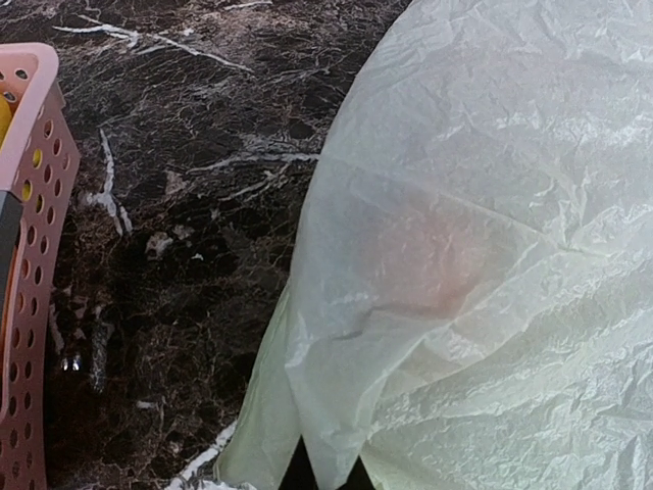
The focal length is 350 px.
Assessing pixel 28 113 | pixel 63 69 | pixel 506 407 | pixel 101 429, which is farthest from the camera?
pixel 63 69

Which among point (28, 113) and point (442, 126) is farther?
point (442, 126)

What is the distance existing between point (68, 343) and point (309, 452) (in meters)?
0.142

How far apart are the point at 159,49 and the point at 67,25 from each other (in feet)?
0.295

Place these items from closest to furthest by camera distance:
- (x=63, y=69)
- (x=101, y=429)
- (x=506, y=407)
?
(x=506, y=407) < (x=101, y=429) < (x=63, y=69)

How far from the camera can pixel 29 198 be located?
0.108 m

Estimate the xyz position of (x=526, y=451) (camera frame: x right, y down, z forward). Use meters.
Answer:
(0.085, 0.083, 0.107)

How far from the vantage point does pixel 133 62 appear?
0.191 metres

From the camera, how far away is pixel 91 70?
0.181 metres

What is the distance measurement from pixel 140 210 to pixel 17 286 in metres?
0.079

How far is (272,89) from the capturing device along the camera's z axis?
0.216 metres

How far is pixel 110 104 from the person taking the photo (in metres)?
0.180

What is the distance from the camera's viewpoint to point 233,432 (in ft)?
0.511

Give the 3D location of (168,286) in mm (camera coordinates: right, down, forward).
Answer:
(-75, 20, 166)

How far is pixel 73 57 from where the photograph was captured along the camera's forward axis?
17.8 cm

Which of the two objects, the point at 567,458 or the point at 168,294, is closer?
the point at 567,458

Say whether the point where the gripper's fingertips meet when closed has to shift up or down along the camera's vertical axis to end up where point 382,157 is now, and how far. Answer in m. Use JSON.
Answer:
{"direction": "up", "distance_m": 0.088}

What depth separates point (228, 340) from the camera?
0.552 feet

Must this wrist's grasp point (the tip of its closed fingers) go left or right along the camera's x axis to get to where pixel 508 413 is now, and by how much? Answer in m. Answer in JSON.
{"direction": "right", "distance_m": 0.070}

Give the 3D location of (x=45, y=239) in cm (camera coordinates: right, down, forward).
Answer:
(-13.0, -0.3, 13.2)

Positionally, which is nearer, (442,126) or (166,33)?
(442,126)

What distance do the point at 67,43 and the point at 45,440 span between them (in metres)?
0.257

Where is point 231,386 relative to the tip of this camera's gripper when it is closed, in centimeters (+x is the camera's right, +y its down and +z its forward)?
(-4.6, 1.6, 7.0)

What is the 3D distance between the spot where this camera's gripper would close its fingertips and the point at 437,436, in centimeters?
4.3

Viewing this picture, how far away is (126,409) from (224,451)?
54 millimetres

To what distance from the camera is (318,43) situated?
9.50 inches

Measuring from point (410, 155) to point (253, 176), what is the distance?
0.099 m
